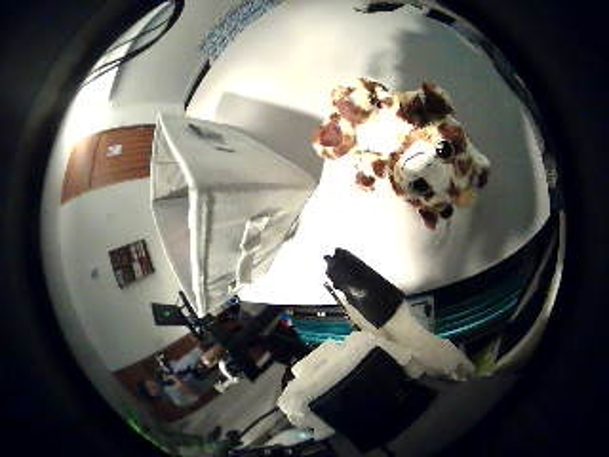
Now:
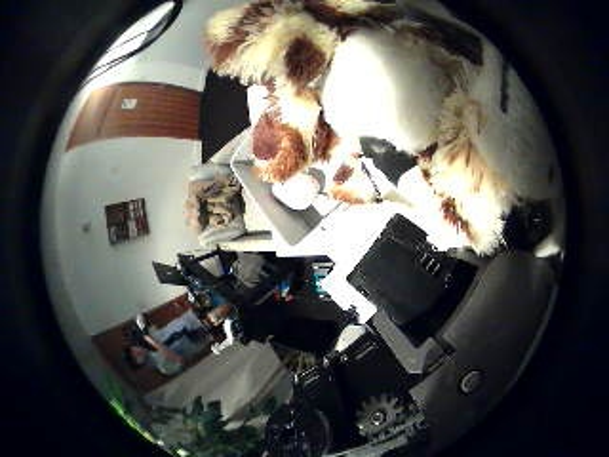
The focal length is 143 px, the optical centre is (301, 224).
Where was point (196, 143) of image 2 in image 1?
hidden
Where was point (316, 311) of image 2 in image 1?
hidden
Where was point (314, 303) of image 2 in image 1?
hidden
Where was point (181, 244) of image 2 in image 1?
hidden
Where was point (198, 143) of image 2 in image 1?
hidden
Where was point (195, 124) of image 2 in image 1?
hidden
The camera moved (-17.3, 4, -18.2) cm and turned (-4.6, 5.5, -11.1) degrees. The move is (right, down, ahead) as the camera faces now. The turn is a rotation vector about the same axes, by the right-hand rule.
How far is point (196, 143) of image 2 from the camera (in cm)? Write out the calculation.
In image 1: hidden, so can't triangulate
Estimated depth ~ 203.4 cm
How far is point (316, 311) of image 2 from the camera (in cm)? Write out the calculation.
In image 1: hidden, so can't triangulate
Estimated depth ~ 137.5 cm
